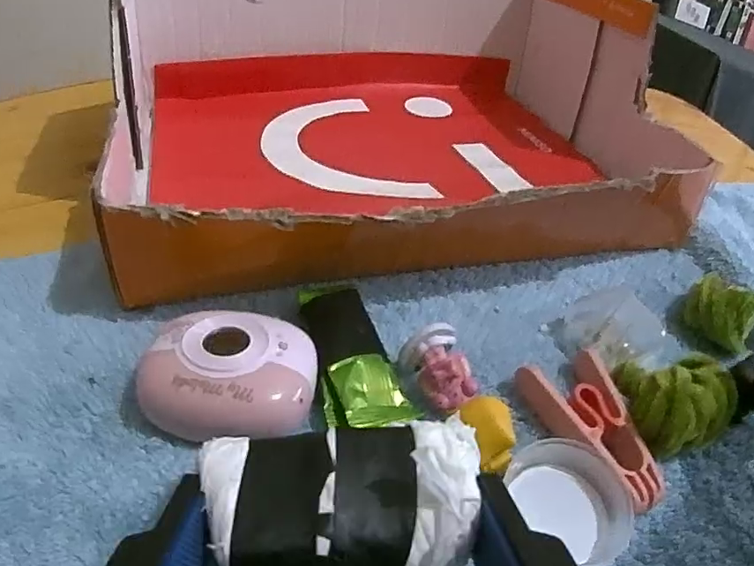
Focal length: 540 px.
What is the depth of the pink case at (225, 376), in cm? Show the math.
True span ≈ 5.2 cm
Edge pixels: (134, 376), (317, 376)
Span in pixels = 317 - 134 = 183 px
Depth = focal length × true span / span in pixels = 540 × 5.2 / 183 = 15.3 cm
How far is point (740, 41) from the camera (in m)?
1.006
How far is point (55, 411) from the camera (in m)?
0.156
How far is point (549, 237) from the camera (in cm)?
20.6
